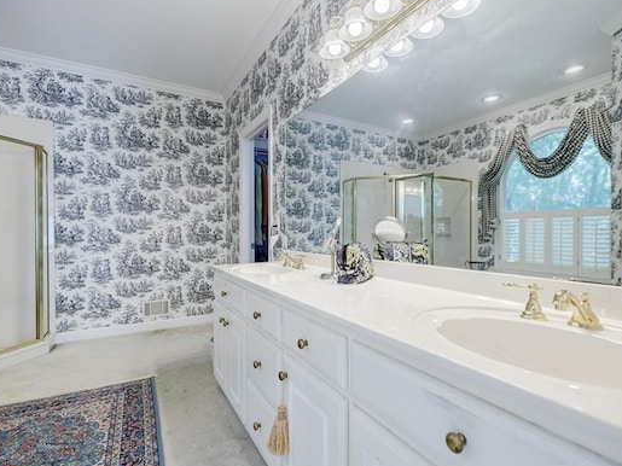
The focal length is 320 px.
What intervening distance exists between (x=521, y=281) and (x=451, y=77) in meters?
0.77

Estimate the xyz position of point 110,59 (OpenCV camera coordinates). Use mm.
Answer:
(-1835, -1581, 2977)

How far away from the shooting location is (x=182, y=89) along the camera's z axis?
353 centimetres

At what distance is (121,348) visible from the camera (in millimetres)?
2824

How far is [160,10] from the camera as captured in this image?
2.32m

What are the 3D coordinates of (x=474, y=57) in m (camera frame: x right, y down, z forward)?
(0.56, -0.61, 1.12)

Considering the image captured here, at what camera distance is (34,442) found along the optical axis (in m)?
1.51

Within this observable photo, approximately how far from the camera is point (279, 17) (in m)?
2.36

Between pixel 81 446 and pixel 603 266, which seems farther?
pixel 81 446

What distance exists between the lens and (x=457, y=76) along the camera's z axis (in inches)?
46.4

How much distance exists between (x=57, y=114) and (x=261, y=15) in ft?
7.07

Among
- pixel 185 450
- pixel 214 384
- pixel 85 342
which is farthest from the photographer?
pixel 85 342

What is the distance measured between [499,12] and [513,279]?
85 centimetres

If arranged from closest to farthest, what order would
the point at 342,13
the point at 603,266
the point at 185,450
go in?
the point at 603,266
the point at 185,450
the point at 342,13

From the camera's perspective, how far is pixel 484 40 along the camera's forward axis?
1086mm

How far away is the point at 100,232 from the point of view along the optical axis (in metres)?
3.18

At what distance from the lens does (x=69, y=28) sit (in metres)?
2.53

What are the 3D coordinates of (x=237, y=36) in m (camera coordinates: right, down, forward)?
(-0.60, -1.60, 2.66)

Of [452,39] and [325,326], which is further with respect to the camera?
[452,39]

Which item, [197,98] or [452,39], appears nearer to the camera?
[452,39]

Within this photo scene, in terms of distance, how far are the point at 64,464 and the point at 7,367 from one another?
160 cm

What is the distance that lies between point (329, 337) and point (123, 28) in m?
2.92

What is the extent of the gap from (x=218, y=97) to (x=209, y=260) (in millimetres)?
1872
